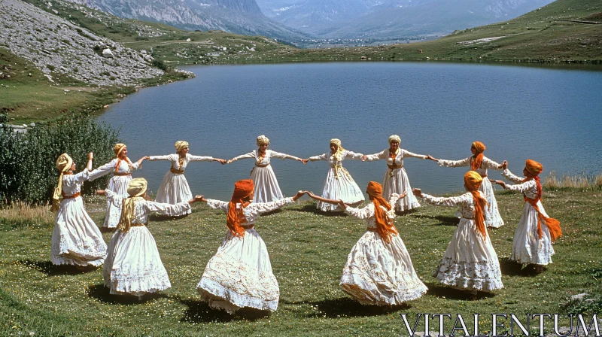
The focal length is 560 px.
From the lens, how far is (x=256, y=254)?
423 inches

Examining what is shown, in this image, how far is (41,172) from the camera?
21484 millimetres

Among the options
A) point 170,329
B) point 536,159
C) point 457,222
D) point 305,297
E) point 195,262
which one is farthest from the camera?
point 536,159

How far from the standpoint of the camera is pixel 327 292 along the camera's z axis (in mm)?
11922

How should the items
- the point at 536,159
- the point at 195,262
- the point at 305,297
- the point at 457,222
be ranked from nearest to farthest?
1. the point at 305,297
2. the point at 195,262
3. the point at 457,222
4. the point at 536,159

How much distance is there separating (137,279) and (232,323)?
2.28 m

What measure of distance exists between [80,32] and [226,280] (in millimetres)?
77582

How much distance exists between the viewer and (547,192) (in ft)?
68.0

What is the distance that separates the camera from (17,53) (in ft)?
194

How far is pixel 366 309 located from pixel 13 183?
1589cm

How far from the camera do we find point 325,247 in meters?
15.2

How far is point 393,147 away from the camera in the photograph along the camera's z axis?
58.1 ft

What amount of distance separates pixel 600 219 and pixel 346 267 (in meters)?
9.57

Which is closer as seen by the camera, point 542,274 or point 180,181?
point 542,274

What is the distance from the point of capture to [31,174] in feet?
69.2

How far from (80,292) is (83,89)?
1854 inches

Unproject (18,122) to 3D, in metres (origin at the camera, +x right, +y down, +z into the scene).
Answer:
(-18.46, -3.02, 36.69)

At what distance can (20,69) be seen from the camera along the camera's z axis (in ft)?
180

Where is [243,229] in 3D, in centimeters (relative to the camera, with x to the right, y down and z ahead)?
(-111, 117, 1084)

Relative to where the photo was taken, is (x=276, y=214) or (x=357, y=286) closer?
(x=357, y=286)

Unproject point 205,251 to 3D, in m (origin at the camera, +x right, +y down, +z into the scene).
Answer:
(-2.59, 2.24, 15.16)

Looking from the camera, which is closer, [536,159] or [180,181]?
[180,181]

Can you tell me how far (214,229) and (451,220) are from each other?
290 inches
